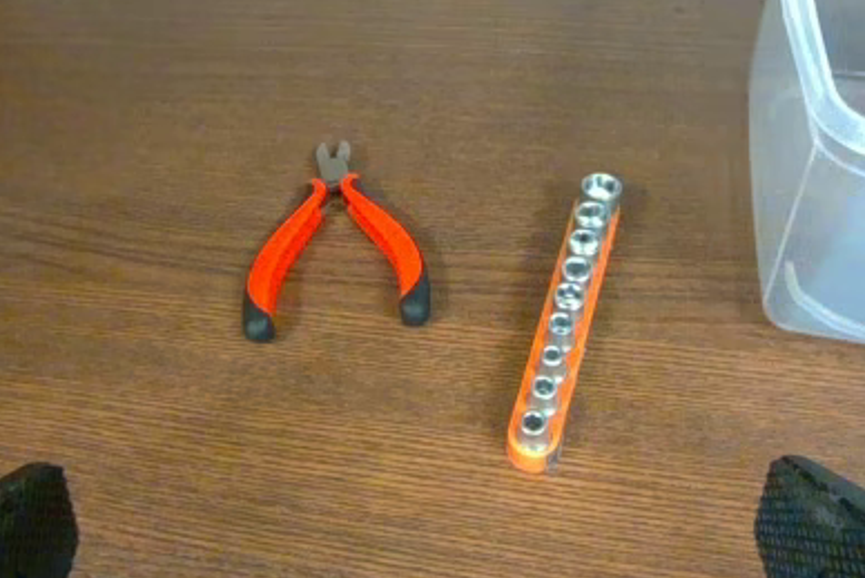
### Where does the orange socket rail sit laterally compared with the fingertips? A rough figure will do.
Something like 57 millimetres right.

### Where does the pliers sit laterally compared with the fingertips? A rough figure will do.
Something like 37 millimetres left.

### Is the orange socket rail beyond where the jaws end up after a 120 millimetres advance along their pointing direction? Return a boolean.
true

